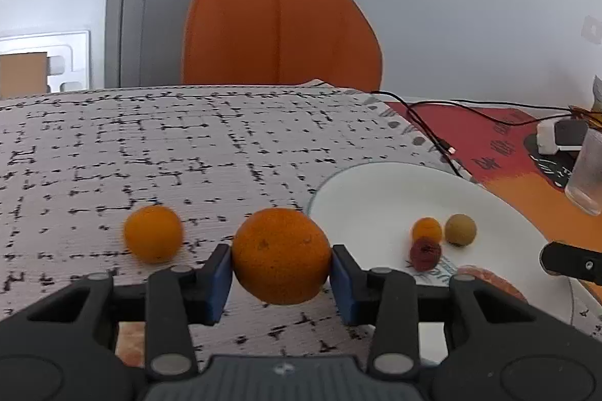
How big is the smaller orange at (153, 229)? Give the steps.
Physical size ~ 3.7 cm
Edge pixels: (153, 204), (153, 265)
Size in the image = 265 - 204 = 61 px
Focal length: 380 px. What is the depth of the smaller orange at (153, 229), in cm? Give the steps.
Depth = focal length * physical size / size in the image = 380 * 3.7 / 61 = 23.0 cm
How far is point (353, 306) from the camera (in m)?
0.10
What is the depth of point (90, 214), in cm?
24.4
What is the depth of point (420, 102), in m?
0.61
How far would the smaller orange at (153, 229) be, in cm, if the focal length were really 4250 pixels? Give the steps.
Depth = focal length * physical size / size in the image = 4250 * 3.7 / 61 = 257.8 cm
